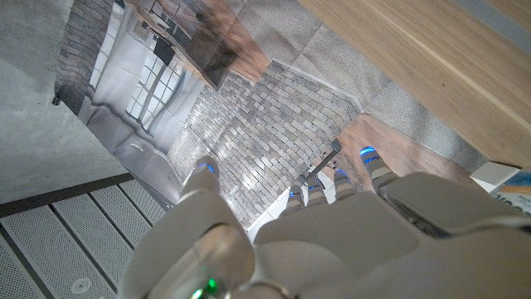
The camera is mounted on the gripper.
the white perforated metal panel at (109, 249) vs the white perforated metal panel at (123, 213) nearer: the white perforated metal panel at (109, 249)
